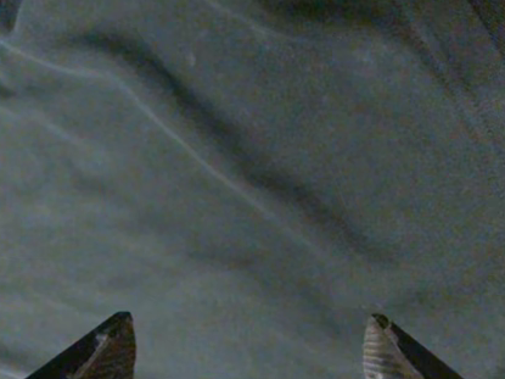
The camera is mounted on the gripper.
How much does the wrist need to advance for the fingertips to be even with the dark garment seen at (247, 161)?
106 mm

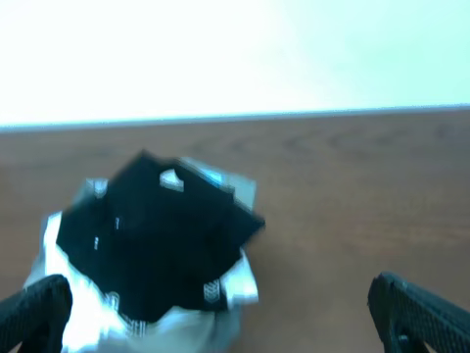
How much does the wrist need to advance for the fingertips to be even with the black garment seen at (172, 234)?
221 mm

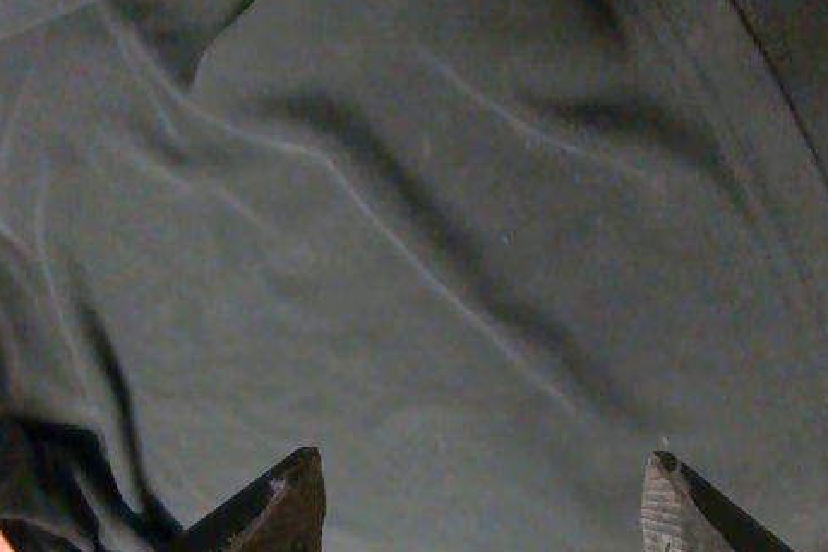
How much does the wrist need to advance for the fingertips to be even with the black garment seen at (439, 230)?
117 mm

